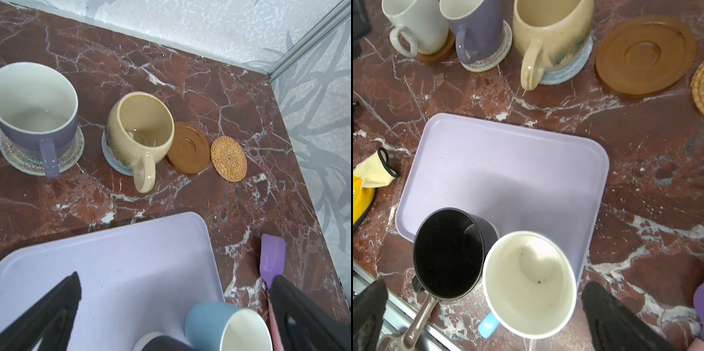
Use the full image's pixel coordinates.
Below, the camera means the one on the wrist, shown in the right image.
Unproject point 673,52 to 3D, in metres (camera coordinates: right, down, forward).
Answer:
(0.177, -0.147, 0.305)

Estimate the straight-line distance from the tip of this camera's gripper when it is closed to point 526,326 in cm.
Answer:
11.5

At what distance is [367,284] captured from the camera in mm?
311

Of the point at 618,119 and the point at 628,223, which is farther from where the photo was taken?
the point at 618,119

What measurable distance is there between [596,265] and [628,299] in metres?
0.045

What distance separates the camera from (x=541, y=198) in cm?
29.7

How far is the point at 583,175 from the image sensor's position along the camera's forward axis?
295mm

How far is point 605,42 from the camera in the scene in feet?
1.053

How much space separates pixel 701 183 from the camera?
0.922 feet

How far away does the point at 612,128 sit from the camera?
1.005 feet

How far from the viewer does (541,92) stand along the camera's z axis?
33.3 cm

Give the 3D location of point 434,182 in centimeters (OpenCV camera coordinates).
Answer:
(-16.9, 1.2, 32.7)

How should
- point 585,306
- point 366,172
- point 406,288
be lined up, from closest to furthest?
point 585,306
point 406,288
point 366,172

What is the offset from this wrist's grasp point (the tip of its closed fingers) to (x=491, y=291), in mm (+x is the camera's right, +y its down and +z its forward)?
(-13, 52, 94)

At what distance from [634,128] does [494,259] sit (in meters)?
0.241

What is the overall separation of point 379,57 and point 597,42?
47.5 cm

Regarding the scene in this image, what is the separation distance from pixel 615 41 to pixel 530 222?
0.270 m

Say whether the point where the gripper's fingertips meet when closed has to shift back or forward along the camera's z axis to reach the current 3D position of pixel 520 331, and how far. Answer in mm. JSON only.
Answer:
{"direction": "forward", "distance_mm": 80}

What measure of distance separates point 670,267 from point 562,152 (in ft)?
0.568

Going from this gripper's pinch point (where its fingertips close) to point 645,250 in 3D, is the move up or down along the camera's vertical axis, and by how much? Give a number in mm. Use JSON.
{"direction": "down", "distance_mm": 32}

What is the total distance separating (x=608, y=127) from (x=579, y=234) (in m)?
0.144

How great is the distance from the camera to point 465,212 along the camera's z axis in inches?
7.95

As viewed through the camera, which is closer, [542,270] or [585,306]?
[585,306]

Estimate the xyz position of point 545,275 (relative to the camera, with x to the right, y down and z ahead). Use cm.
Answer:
(1.8, 12.2, 27.0)

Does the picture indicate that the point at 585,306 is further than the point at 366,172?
No

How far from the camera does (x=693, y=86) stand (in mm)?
299

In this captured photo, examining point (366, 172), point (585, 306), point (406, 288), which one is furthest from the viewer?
point (366, 172)
